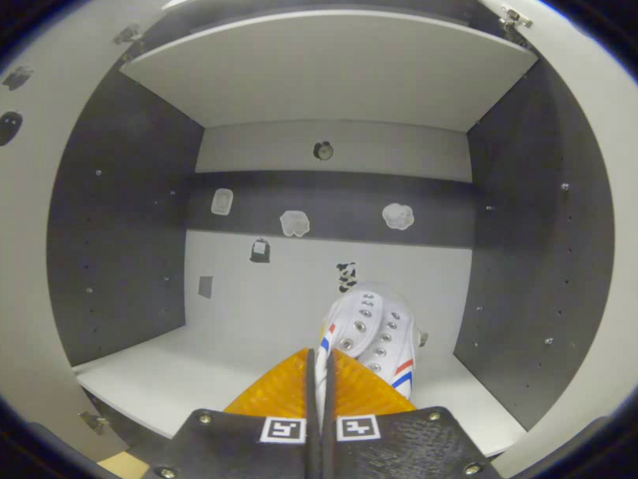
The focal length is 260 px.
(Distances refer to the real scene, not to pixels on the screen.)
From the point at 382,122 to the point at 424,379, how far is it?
0.47m

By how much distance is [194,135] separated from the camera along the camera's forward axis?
1.275 ft

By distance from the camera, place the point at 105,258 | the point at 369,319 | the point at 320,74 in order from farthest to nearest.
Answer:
the point at 320,74
the point at 105,258
the point at 369,319

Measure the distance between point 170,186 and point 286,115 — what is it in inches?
9.38

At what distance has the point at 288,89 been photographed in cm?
30.4

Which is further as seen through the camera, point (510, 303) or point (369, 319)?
point (510, 303)

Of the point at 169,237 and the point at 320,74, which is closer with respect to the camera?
the point at 320,74

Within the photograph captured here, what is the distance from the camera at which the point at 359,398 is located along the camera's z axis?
0.276 feet

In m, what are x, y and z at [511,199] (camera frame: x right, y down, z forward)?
(0.248, -0.059, 0.249)

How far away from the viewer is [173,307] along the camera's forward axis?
379 mm

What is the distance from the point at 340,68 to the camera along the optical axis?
24.9 cm

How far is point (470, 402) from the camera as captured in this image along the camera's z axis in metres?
0.20

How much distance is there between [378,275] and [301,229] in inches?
5.70

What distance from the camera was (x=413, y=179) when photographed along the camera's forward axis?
1.219 ft

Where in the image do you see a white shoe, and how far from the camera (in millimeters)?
(377, 327), 151 millimeters

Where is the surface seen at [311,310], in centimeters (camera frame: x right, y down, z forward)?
(-1.2, 12.9, 38.6)

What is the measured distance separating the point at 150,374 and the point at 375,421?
30.1 cm

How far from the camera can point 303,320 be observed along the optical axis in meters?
0.39
